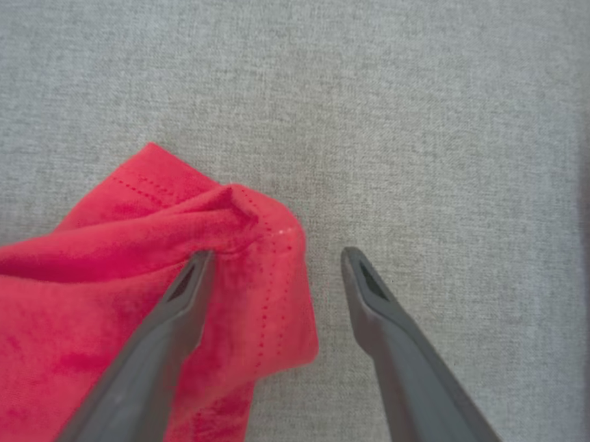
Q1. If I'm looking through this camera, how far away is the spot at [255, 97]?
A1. 12.6 cm

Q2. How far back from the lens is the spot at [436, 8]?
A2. 14.2 cm

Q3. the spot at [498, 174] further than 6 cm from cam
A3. yep

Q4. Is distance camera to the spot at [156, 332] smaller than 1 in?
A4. nope

